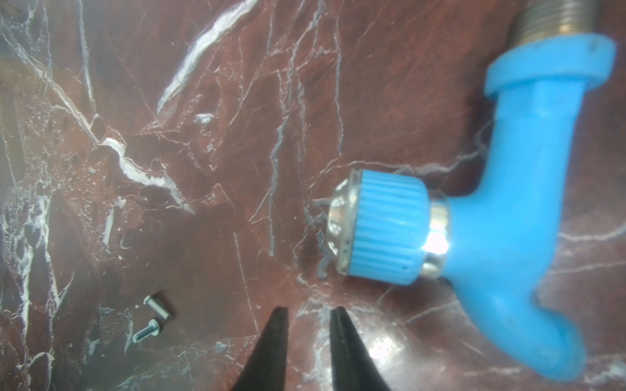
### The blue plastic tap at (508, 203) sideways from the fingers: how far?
Right by 6.2 cm.

